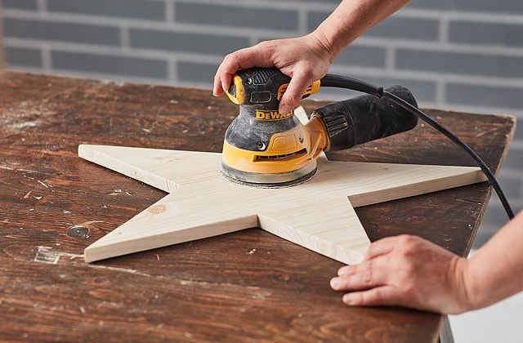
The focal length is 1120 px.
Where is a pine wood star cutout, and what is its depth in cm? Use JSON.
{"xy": [258, 207], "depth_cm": 143.7}
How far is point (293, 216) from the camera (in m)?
1.41
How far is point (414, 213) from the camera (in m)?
1.46
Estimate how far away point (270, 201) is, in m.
1.46
